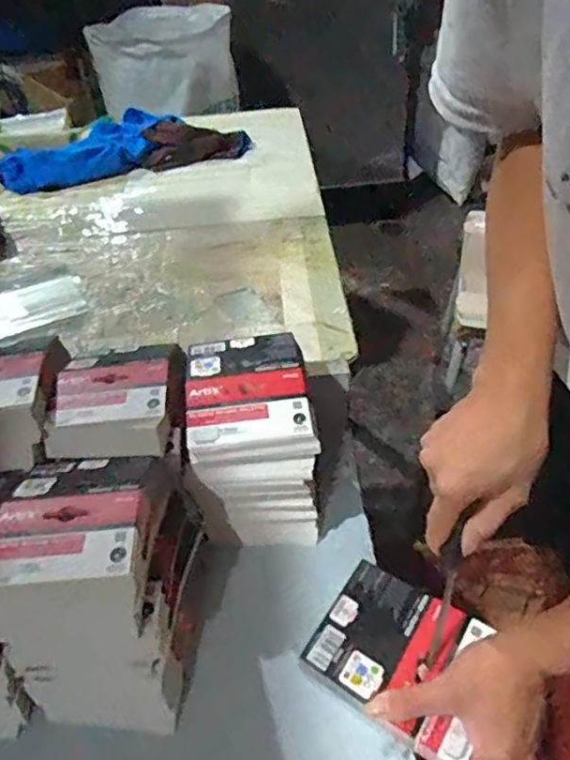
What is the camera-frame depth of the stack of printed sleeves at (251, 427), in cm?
55.9
